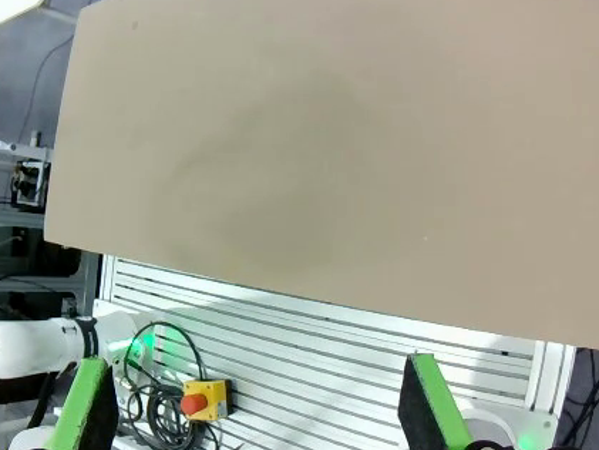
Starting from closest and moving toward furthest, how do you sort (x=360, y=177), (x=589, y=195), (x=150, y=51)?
(x=589, y=195) < (x=360, y=177) < (x=150, y=51)

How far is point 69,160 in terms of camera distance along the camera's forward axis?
3.647 ft

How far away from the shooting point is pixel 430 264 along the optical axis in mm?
646

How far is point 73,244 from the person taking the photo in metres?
1.066

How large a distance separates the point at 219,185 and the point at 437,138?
37.0 centimetres

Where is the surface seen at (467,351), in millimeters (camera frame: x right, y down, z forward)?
(257, 189, 743)

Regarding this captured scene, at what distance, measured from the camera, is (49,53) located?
309.5 centimetres

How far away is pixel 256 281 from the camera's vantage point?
0.790 m

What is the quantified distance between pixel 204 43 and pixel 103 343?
656mm

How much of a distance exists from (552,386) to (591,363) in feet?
2.608

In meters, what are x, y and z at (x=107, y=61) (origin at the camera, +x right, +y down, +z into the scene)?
(-0.425, -0.369, 1.066)

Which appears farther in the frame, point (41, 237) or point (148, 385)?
point (41, 237)

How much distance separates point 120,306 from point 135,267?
0.110 m

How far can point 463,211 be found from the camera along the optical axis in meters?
0.629

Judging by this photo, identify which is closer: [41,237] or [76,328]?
[76,328]

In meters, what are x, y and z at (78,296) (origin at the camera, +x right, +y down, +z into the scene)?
(-1.062, 0.351, 2.332)

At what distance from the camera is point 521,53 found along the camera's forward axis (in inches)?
23.54

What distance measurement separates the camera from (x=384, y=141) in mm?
695

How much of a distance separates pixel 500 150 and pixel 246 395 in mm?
644

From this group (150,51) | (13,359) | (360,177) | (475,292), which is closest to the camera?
(475,292)

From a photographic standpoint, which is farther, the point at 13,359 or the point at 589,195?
the point at 13,359

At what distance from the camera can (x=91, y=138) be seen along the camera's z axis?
3.504 feet

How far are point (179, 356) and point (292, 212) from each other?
478 mm
